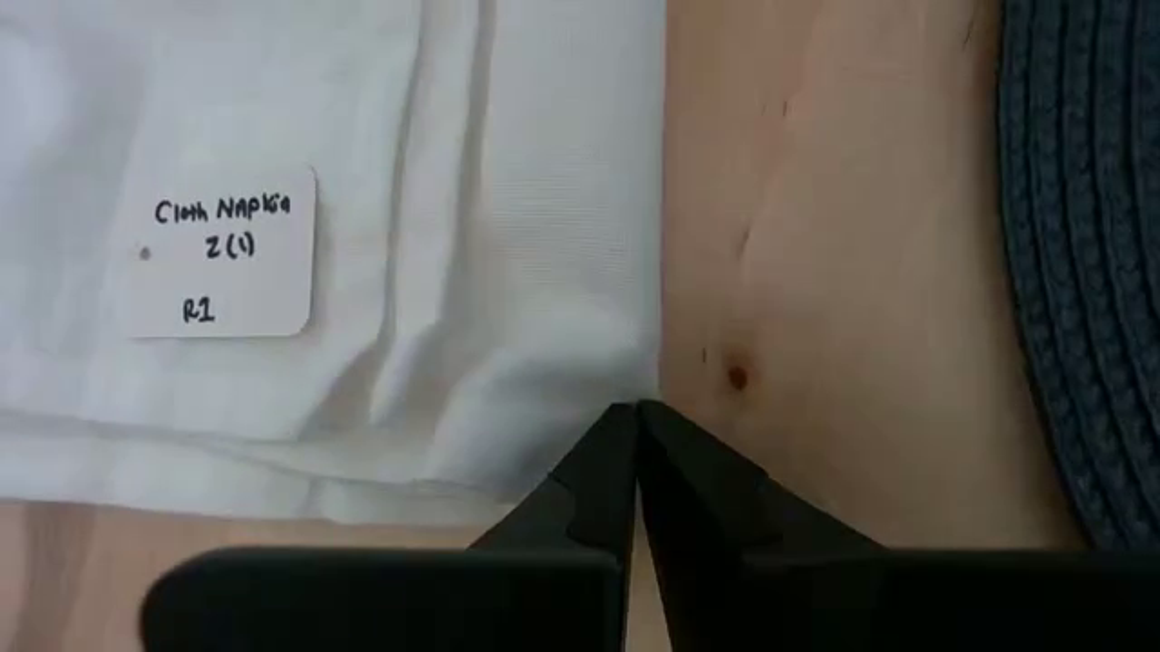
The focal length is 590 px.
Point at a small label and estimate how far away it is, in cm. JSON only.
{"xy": [214, 234], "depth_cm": 12.1}
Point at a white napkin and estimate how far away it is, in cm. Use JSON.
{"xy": [464, 111], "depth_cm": 11.1}
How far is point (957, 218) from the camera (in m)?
0.091
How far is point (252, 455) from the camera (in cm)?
12.0
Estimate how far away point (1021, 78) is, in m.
0.089
